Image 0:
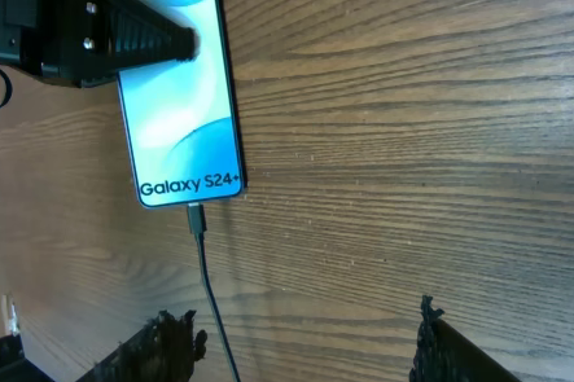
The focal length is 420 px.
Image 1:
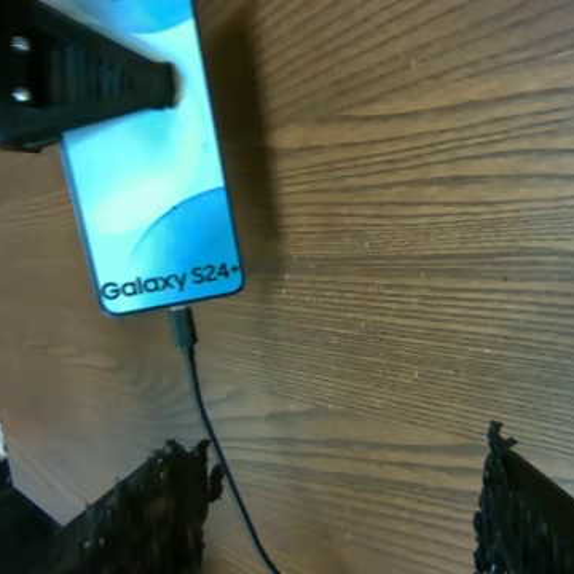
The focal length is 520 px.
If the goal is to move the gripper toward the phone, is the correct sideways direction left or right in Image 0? left
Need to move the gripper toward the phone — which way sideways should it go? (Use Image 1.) left
